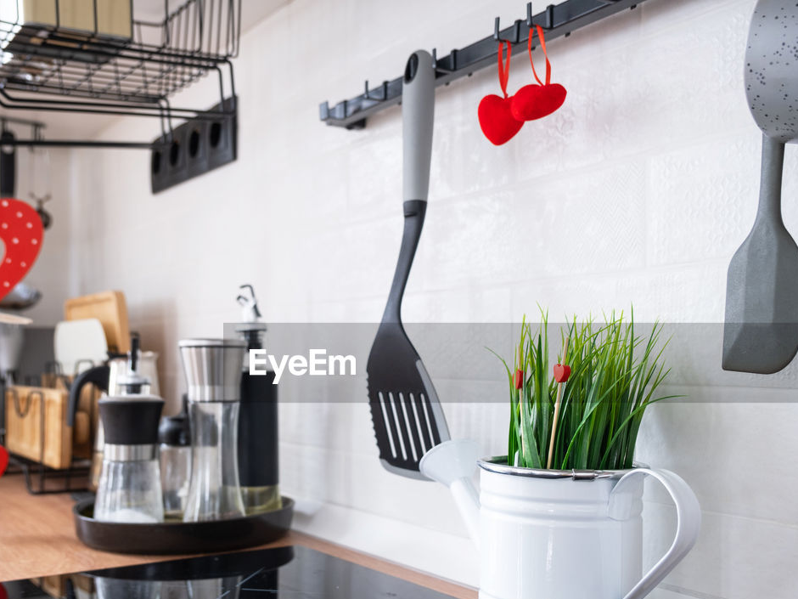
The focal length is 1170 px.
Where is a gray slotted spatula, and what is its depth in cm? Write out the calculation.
Location: (390, 344)
Opposite edges: (397, 471), (420, 50)
Size in the image = √((420 − 397)² + (471 − 50)²) = 422 px
Actual size ≈ 38.5 cm
Distance from the camera = focal length × actual size ÷ size in the image = 1170 × 38.5 ÷ 422 = 106.7 cm
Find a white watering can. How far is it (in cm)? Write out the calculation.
Location: (561, 550)
Opposite edges: (420, 470), (644, 596)
Size in the image = √((644 − 420)² + (596 − 470)²) = 257 px
Actual size ≈ 18.9 cm
Distance from the camera = focal length × actual size ÷ size in the image = 1170 × 18.9 ÷ 257 = 86.0 cm
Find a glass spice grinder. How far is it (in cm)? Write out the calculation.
Location: (214, 426)
Opposite edges: (211, 340), (214, 518)
Size in the image = √((214 − 211)² + (518 − 340)²) = 178 px
Actual size ≈ 18.6 cm
Distance from the camera = focal length × actual size ÷ size in the image = 1170 × 18.6 ÷ 178 = 122.3 cm
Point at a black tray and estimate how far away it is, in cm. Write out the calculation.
Location: (182, 534)
Opposite edges: (78, 535), (291, 527)
Size in the image = √((291 − 78)² + (535 − 527)²) = 213 px
Actual size ≈ 21.8 cm
Distance from the camera = focal length × actual size ÷ size in the image = 1170 × 21.8 ÷ 213 = 119.7 cm
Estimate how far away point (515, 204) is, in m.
1.047
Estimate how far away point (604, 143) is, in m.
0.971
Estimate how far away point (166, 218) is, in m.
1.681
